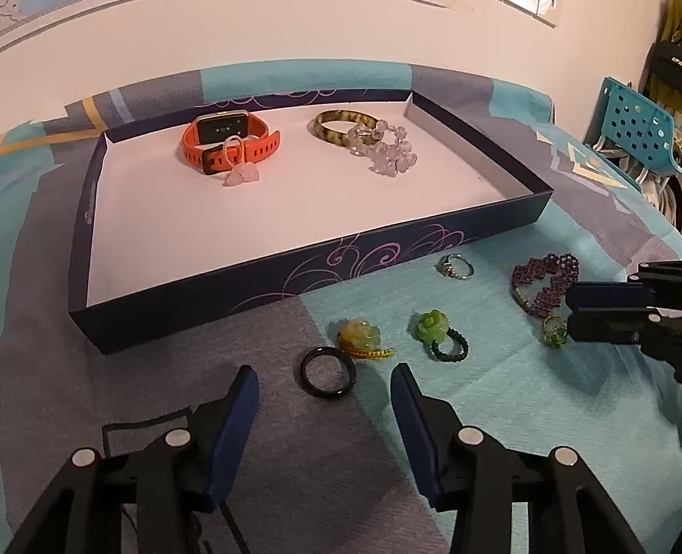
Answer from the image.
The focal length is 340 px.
In this photo, of pixel column 323, row 145 and pixel column 488, row 252, the more distant one is pixel column 323, row 145.
Comparing how far pixel column 72, row 449 and pixel column 58, row 349 are from the camera, the farther is pixel column 58, row 349.
Looking at pixel column 607, row 234 and pixel column 421, row 20, the camera sits closer to pixel column 607, row 234.
The camera sees pixel column 59, row 450 at a depth of 8.5 cm.
